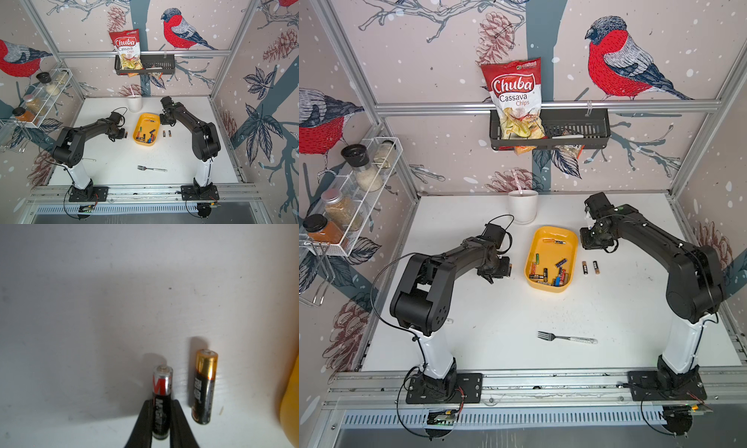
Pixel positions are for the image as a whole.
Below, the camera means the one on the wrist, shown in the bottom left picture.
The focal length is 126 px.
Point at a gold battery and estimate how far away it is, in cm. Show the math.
Location: (204, 388)
Edges: (199, 423), (208, 349)
Size in pixels = √((208 - 199)² + (423 - 349)²) = 75 px
Real size ≈ 5.1 cm
Distance from the camera = focal length · real size / size in pixels = 126 · 5.1 / 75 = 8.6 cm
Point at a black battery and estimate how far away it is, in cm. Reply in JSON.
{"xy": [162, 385], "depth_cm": 7.8}
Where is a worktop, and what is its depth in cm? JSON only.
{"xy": [82, 321], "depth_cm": 7.7}
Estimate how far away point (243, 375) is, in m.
0.10
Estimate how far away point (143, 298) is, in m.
0.08
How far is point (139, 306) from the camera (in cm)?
7.9
